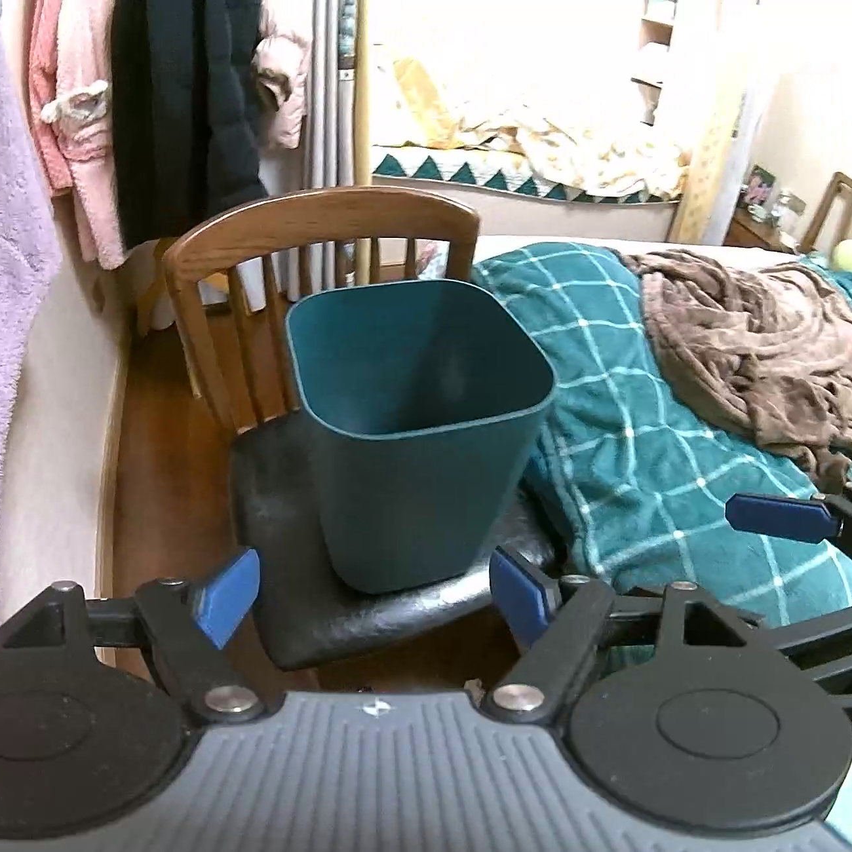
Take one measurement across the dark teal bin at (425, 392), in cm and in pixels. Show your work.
True size ≈ 32.8 cm
Edge pixels: (407, 281), (459, 572)
Size in the image = √((459 − 407)² + (572 − 281)²) = 296 px
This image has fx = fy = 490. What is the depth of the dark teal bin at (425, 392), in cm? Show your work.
Distance = focal length × true size / size in the image = 490 × 32.8 / 296 = 54.3 cm
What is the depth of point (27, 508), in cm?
66.8
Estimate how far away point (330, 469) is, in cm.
38.2
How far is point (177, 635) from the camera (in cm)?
7.1
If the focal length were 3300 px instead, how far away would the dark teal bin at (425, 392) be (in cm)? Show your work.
Distance = focal length × true size / size in the image = 3300 × 32.8 / 296 = 365.7 cm
